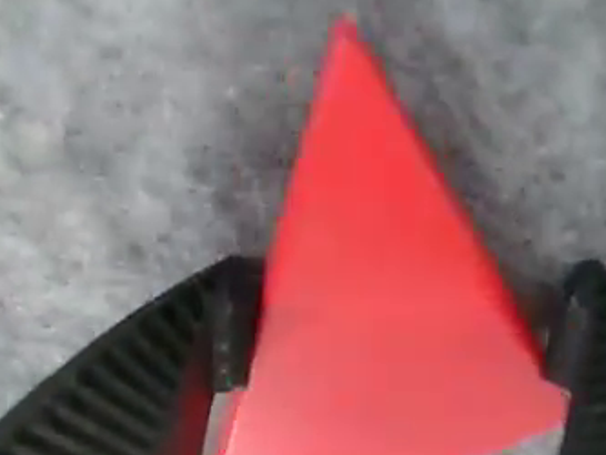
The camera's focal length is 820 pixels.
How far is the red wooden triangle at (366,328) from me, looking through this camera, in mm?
In camera coordinates, the red wooden triangle at (366,328) has a depth of 110 millimetres.
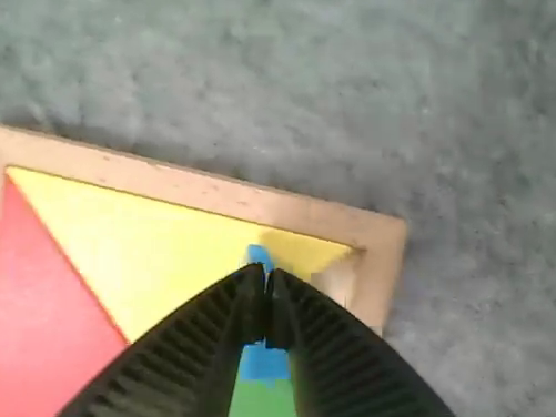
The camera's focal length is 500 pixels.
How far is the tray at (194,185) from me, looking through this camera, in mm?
In camera coordinates, the tray at (194,185) has a depth of 140 millimetres.
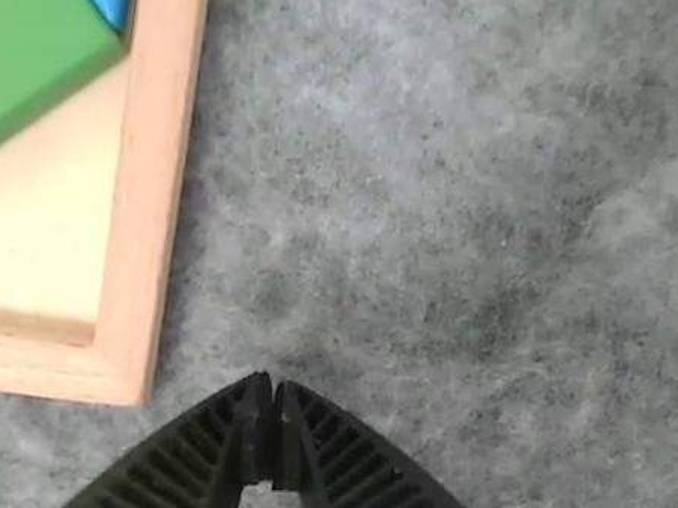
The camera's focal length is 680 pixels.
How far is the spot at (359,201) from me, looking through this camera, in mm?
In camera coordinates, the spot at (359,201) has a depth of 129 millimetres.
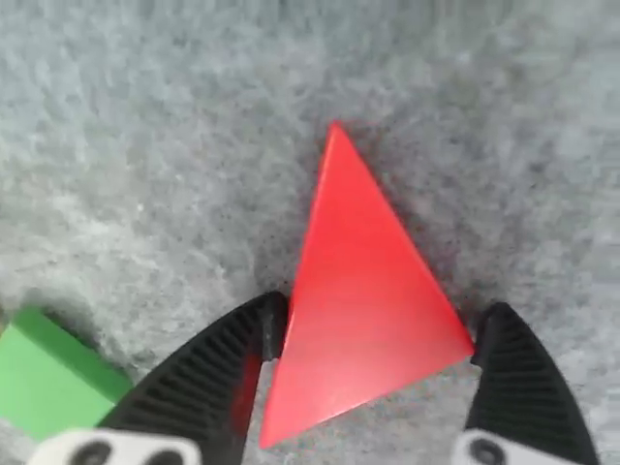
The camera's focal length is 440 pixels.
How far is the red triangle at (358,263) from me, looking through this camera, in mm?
In camera coordinates, the red triangle at (358,263) has a depth of 100 millimetres.
